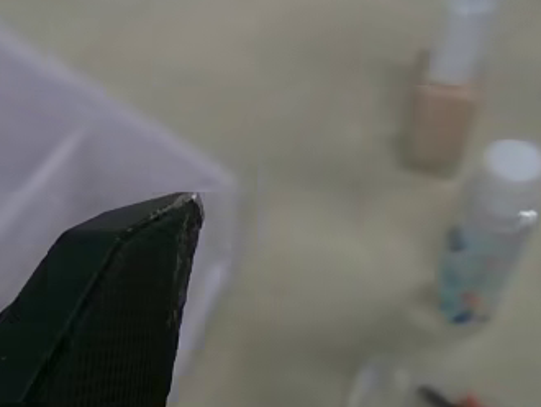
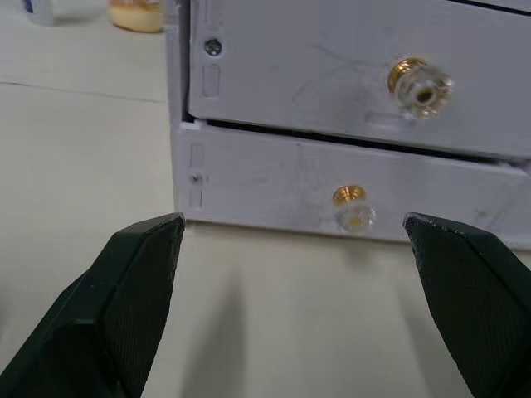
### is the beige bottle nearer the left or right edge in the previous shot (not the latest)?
right

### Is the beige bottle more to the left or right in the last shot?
left

